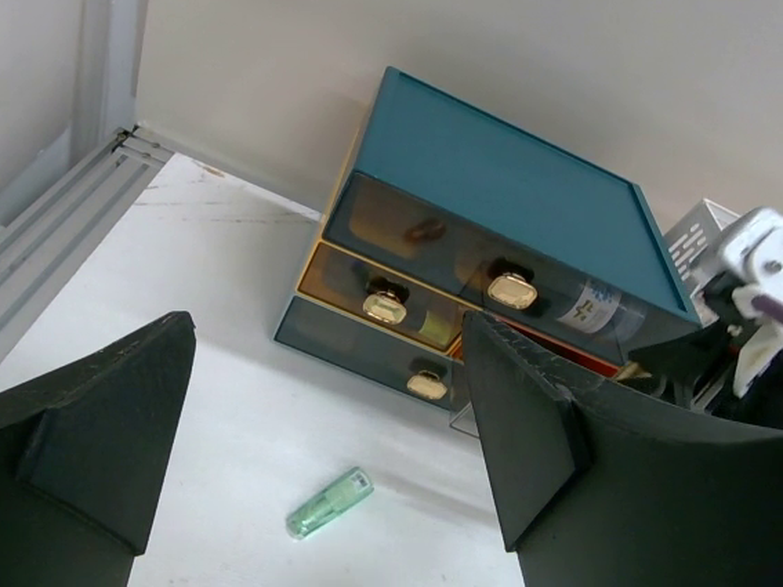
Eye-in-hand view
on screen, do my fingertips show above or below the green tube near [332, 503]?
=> above
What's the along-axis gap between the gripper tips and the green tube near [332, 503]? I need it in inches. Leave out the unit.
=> 1.9
